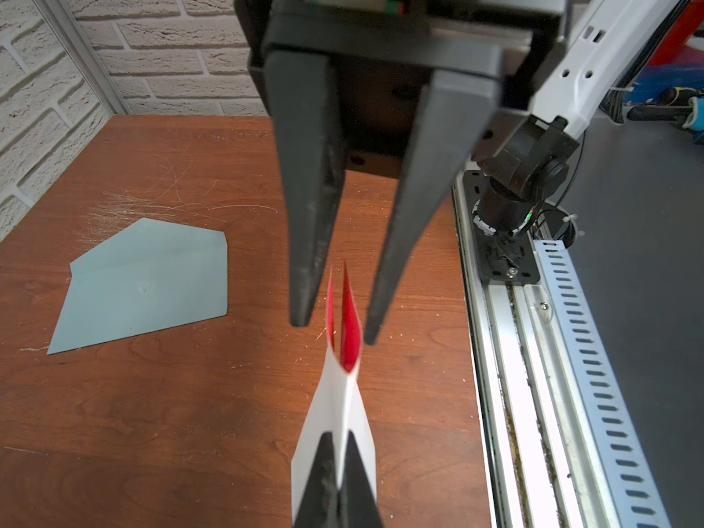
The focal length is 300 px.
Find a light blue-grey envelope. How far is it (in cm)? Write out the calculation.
Location: (150, 281)
Opposite edges: (67, 292), (226, 257)
Size in pixels = sqrt((226 - 67)^2 + (292 - 257)^2) = 163 px
Real size: about 22.0 cm
Depth = focal length * real size / size in pixels = 300 * 22.0 / 163 = 40.5 cm
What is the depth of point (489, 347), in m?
0.34
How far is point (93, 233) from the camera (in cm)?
47.1
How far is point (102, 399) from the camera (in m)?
0.33
